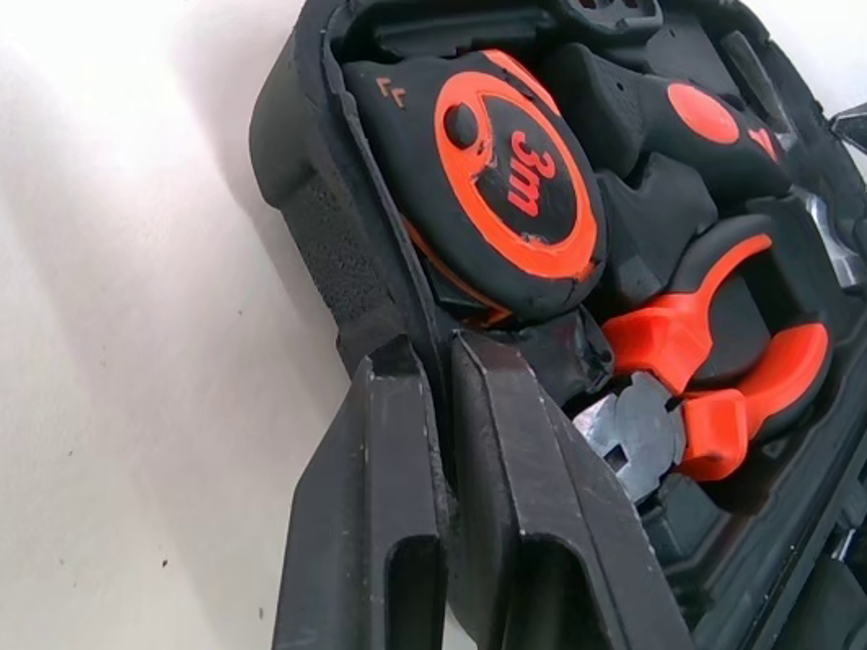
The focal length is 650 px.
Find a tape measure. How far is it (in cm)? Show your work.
Location: (504, 181)
Edge pixels: (437, 60), (552, 317)
Size in pixels = √((552 - 437)² + (317 - 60)²) = 282 px
Real size ≈ 5.1 cm
Depth = focal length × real size / size in pixels = 650 × 5.1 / 282 = 11.8 cm
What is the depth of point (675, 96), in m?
0.17
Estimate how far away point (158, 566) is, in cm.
10.1
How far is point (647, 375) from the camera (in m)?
0.13
